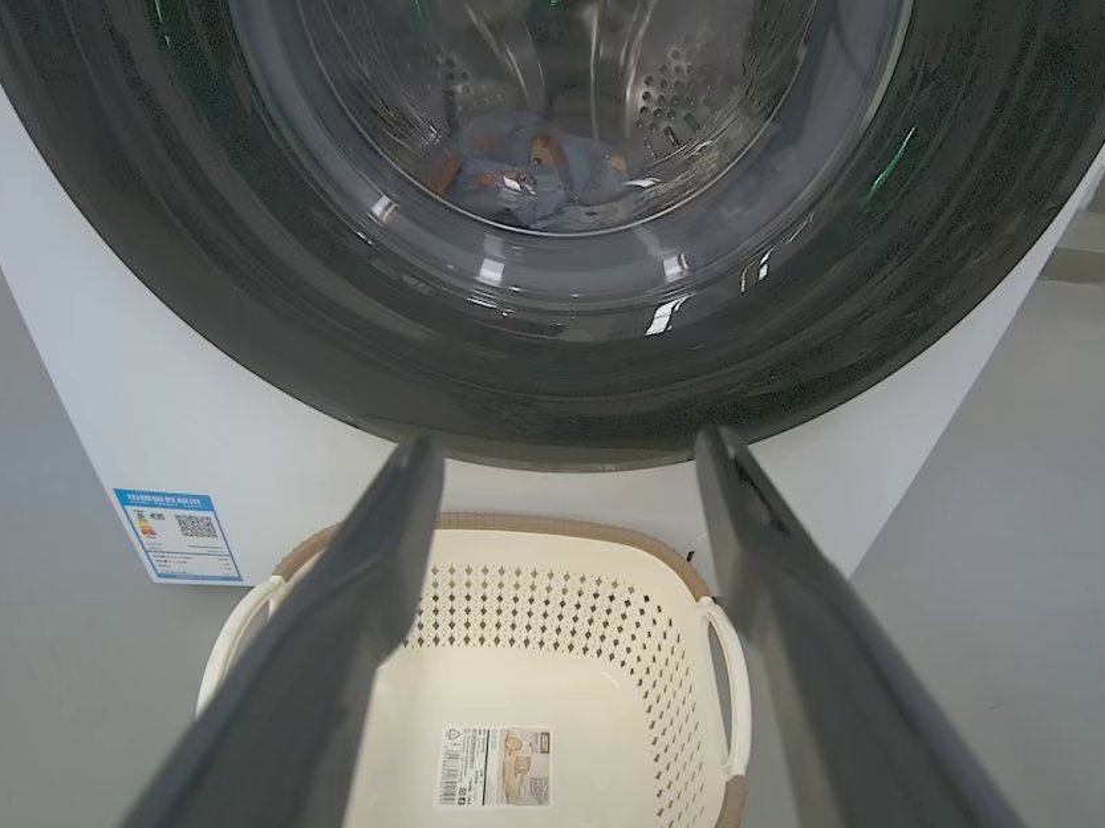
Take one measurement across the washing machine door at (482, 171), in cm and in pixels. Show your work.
Physical size ≈ 46.9 cm
Edge pixels: (53, 171), (1084, 171)
Size in pixels = 1084 - 53 = 1031 px
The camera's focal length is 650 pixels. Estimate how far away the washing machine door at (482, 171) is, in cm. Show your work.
Distance from the camera = focal length · physical size / size in pixels = 650 · 46.9 / 1031 = 29.6 cm
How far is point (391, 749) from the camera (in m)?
0.468
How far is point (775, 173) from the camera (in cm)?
34.4
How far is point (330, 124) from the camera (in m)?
0.331
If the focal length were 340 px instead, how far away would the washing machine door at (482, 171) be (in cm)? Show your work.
Distance from the camera = focal length · physical size / size in pixels = 340 · 46.9 / 1031 = 15.5 cm
